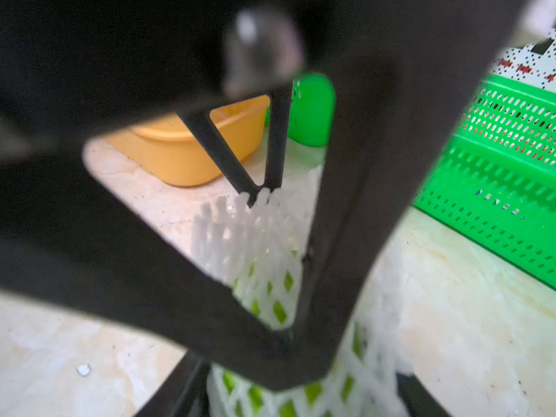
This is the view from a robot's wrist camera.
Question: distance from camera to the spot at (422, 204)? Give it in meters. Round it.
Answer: The camera sees the spot at (422, 204) at a depth of 0.25 metres.

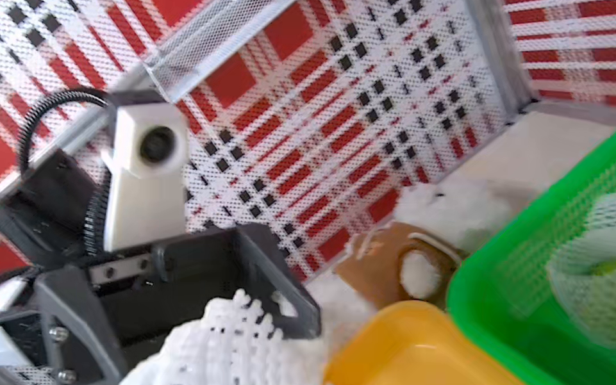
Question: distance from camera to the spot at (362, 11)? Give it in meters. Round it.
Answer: The camera sees the spot at (362, 11) at a depth of 0.74 metres.

